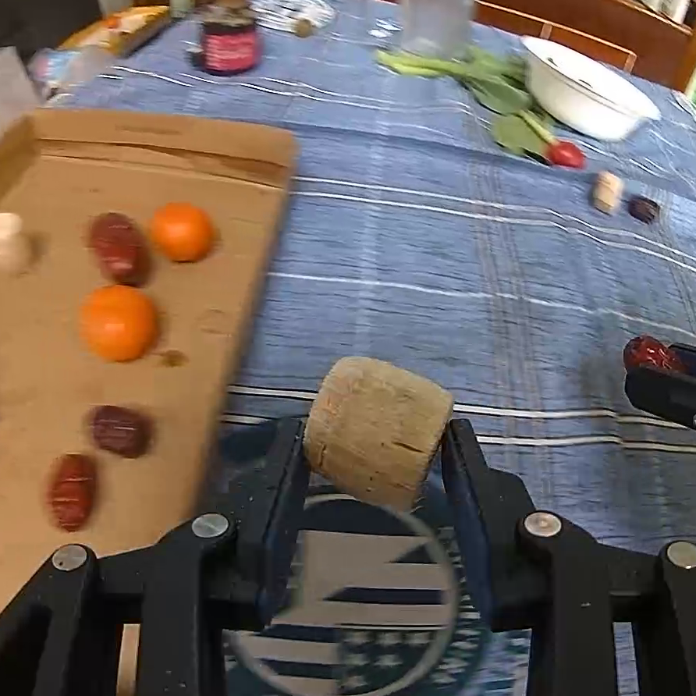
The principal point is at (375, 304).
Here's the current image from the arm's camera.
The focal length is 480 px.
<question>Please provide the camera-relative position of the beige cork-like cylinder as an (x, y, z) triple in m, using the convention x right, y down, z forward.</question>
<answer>[0.000, 0.026, 0.099]</answer>
